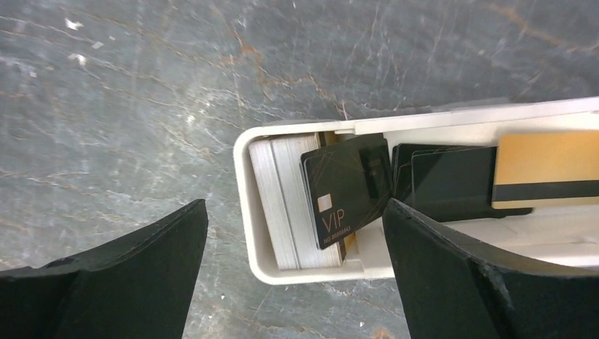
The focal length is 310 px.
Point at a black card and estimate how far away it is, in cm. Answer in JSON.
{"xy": [346, 166], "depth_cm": 19.2}
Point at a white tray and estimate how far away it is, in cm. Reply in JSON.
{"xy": [552, 234], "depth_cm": 21.5}
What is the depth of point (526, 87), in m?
0.217
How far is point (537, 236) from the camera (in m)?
0.214
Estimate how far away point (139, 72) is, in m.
0.231
